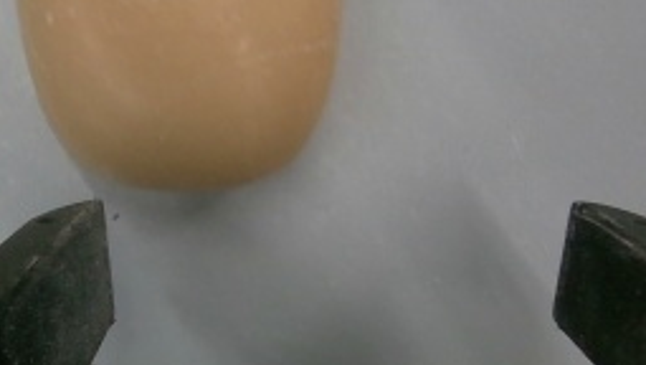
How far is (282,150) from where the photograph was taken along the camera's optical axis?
96mm

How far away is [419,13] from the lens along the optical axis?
11.5cm

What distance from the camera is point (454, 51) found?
11.6 centimetres

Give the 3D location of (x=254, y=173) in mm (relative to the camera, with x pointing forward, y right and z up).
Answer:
(97, -12, 2)

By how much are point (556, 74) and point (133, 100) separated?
3.36 inches

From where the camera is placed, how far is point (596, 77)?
119mm

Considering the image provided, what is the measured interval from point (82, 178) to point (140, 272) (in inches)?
0.88

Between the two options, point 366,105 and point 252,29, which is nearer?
point 252,29

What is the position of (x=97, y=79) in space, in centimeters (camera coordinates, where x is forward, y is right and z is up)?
(8.6, -3.6, 1.6)

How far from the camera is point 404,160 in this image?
11.5cm

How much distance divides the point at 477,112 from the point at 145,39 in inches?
2.67

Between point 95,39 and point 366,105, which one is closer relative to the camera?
point 95,39

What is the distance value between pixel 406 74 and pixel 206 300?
62mm

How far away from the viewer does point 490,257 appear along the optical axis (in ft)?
0.383

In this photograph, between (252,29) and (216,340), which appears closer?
(252,29)

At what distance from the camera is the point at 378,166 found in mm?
115

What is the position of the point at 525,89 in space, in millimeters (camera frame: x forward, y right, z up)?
(118, 42, 19)

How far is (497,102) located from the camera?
11.7 centimetres

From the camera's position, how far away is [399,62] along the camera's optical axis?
115 mm

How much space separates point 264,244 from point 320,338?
0.90 inches

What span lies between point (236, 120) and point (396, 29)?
0.143 feet
